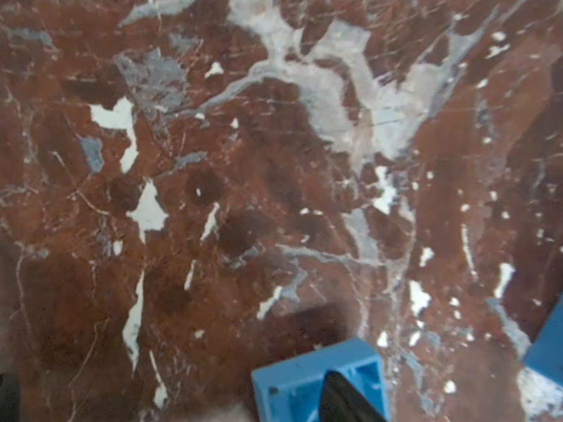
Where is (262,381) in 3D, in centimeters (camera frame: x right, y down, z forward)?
(-0.6, 4.2, 11.5)

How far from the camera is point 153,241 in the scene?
0.102 metres

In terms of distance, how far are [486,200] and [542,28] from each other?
48mm

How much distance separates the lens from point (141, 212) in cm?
9.9

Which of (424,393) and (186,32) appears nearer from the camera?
(186,32)

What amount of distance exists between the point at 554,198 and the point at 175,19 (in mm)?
123

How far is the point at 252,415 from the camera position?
0.122 m

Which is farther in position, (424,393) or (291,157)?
(424,393)

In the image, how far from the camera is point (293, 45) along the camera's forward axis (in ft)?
0.353

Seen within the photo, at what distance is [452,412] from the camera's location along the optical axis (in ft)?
0.484

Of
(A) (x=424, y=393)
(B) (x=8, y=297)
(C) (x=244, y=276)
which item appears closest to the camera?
(B) (x=8, y=297)

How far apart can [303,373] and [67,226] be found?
71 millimetres

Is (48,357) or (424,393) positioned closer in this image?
(48,357)

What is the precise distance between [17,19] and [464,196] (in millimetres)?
129

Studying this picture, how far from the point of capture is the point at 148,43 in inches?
3.64

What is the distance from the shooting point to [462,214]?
137 millimetres

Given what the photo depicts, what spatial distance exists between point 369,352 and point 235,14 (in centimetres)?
8.8

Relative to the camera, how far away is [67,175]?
0.090 m

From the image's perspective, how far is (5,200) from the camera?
0.085 metres

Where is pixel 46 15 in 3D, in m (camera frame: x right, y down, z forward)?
(-0.054, -0.043, 0.082)

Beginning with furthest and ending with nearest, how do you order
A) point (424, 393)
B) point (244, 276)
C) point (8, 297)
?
point (424, 393)
point (244, 276)
point (8, 297)

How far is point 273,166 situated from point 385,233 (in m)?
0.038

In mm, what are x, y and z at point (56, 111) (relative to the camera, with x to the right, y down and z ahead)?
(-54, -22, 86)
